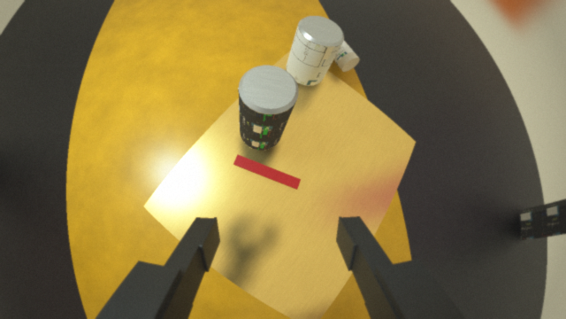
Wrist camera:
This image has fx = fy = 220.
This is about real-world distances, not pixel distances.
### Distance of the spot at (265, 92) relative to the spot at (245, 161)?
About 5 inches

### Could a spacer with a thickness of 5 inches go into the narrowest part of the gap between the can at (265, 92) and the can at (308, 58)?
No

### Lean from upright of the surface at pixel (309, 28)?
About 89°

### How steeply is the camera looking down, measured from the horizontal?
About 71°

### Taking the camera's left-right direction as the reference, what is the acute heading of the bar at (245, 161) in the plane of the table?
About 20°

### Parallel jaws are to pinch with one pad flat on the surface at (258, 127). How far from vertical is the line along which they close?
About 90°

